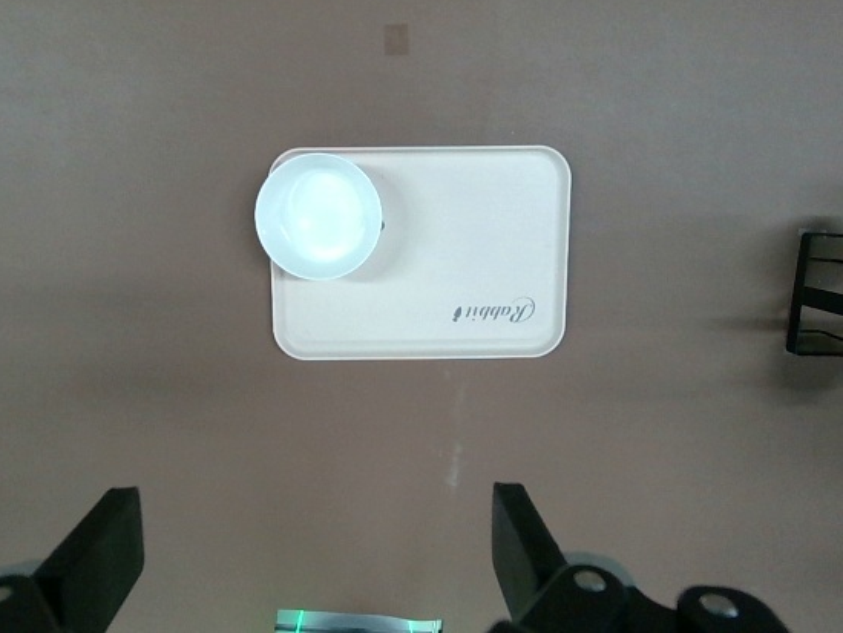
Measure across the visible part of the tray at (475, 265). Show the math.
Actual size ≈ 21.9 cm
Edges: (420, 147), (423, 357)
Size in the image = √((423 - 420)² + (357 - 147)²) = 210 px
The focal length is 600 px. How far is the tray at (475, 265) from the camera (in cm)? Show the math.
Distance from the camera = focal length × actual size / size in the image = 600 × 21.9 / 210 = 62.6 cm
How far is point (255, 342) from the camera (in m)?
0.632
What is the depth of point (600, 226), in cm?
61.3
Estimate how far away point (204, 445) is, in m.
0.650
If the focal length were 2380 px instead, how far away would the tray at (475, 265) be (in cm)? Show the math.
Distance from the camera = focal length × actual size / size in the image = 2380 × 21.9 / 210 = 248.2 cm
